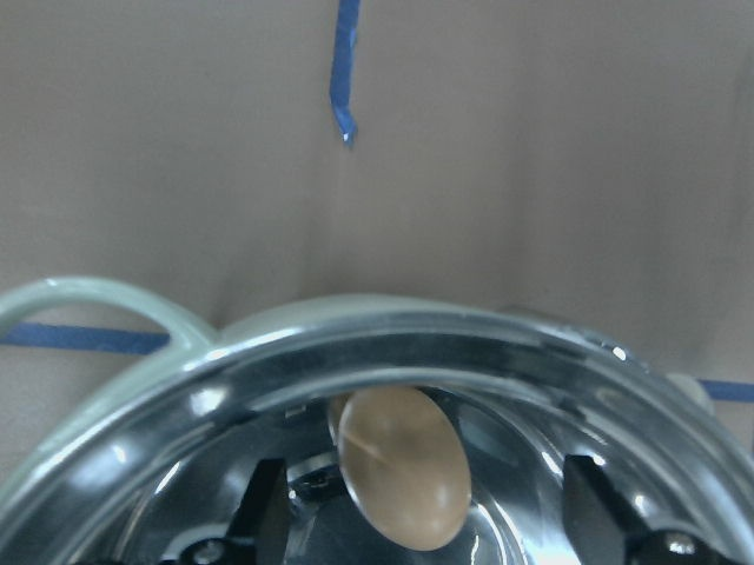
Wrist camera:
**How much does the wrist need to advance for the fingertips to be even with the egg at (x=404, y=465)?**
About 3.2 centimeters.

